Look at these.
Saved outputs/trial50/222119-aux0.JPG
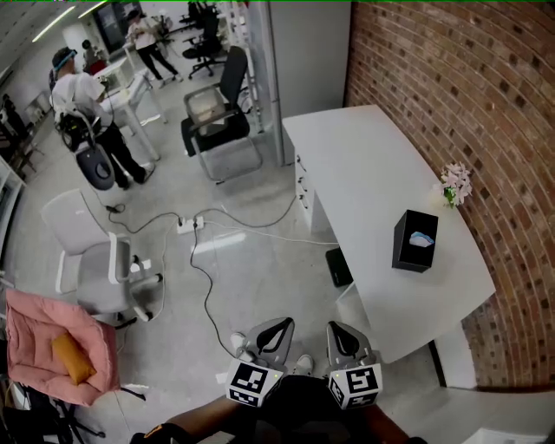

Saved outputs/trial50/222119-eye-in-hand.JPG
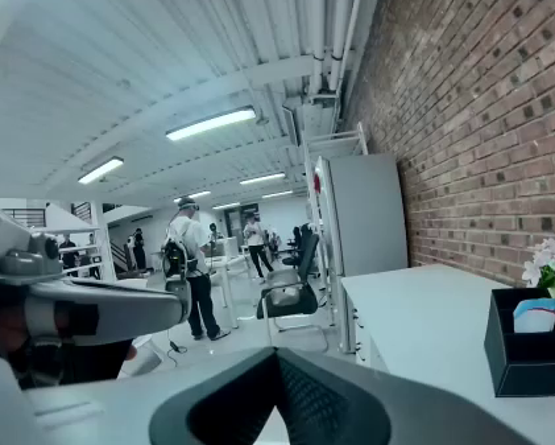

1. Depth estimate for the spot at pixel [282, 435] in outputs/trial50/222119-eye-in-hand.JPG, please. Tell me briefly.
Somewhere near 2.4 feet.
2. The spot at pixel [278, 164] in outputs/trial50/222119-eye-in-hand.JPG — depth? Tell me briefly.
I'd say 13.2 feet.
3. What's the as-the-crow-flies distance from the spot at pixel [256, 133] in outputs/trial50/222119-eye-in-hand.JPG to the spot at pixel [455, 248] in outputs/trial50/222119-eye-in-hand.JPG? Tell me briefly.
Straight line: 10.9 feet.
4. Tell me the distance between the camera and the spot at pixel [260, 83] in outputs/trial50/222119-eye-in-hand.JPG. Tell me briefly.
The depth is 6.4 feet.
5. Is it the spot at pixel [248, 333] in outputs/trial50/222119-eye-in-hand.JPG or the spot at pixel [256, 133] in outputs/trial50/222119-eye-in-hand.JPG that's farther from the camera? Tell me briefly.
That's the spot at pixel [256, 133] in outputs/trial50/222119-eye-in-hand.JPG.
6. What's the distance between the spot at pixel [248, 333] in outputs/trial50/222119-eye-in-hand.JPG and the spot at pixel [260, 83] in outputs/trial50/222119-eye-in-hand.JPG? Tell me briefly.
That's roughly 8.8 feet.
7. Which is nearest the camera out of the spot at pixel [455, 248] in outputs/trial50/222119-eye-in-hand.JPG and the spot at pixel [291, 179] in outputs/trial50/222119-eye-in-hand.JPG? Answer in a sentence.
The nearer one is the spot at pixel [455, 248] in outputs/trial50/222119-eye-in-hand.JPG.
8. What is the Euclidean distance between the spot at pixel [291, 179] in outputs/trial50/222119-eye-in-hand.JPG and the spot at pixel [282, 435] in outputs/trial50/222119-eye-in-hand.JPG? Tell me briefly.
It comes to 12.8 feet.
